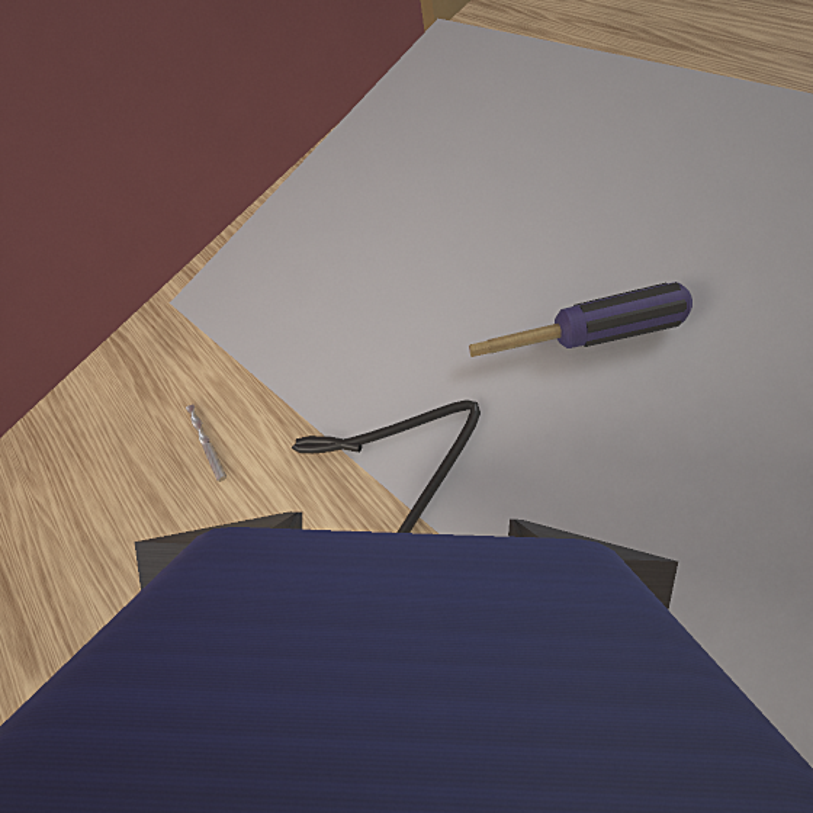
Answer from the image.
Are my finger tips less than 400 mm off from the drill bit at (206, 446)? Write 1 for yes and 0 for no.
1
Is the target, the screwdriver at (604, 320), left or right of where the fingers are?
I'd say right.
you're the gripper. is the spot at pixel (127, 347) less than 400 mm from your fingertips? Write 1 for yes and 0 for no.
1
